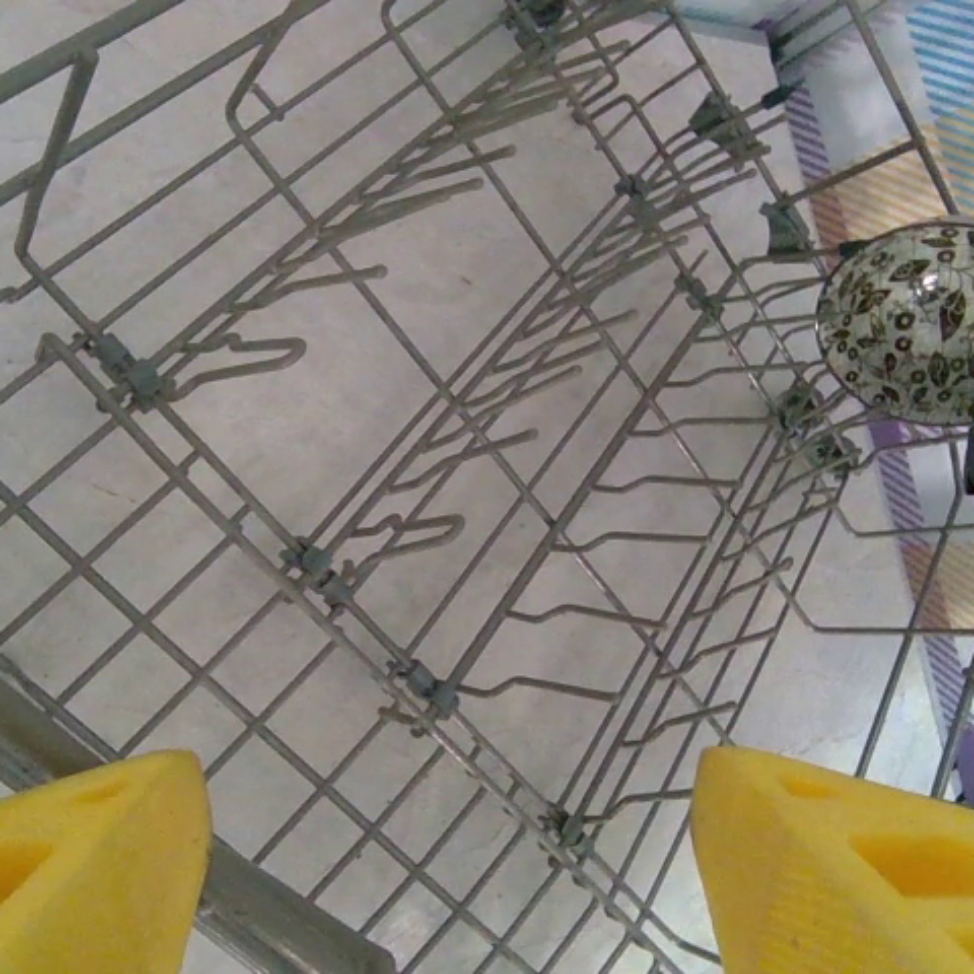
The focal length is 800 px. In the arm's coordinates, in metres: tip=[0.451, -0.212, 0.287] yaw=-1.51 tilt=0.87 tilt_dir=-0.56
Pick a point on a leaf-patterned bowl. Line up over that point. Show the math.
Leaf-patterned bowl: at (920, 313)
Where the gripper would land: (66, 707)
Gap right in the picture ≈ 0.324 m
Gap up in the picture ≈ 0.172 m
Picture right, in the arm's axes = (cos(yaw), sin(yaw)) = (cos(-1.51), sin(-1.51)) = (0.061, -0.998)
Picture up, in the arm's axes = (-sin(yaw), cos(yaw)) = (0.998, 0.061)
Move = gap right × picture right + gap up × picture up = 0.324 × (0.061, -0.998) + 0.172 × (0.998, 0.061) = (0.191, -0.313) m
New position = tip + move = (0.451, -0.212) + (0.191, -0.313) = (0.642, -0.525) m
Distance to move = √(0.191² + (-0.313)²) = 0.367 m
Lined up already (within 0.02 m)? 0.367 ≥ 0.02, so no
